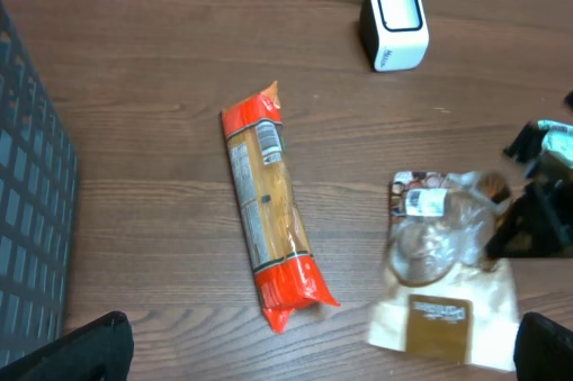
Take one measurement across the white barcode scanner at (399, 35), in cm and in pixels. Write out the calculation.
True size ≈ 10.7 cm
Opposite edges: (361, 35), (428, 35)
Size in the image = 428 - 361 = 67 px
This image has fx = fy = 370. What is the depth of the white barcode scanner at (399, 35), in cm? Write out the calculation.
Depth = focal length × true size / size in the image = 370 × 10.7 / 67 = 59.1 cm
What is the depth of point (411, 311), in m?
0.447
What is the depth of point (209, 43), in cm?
57.0
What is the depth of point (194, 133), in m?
0.500
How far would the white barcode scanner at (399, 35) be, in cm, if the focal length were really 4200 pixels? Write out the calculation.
Depth = focal length × true size / size in the image = 4200 × 10.7 / 67 = 670.7 cm
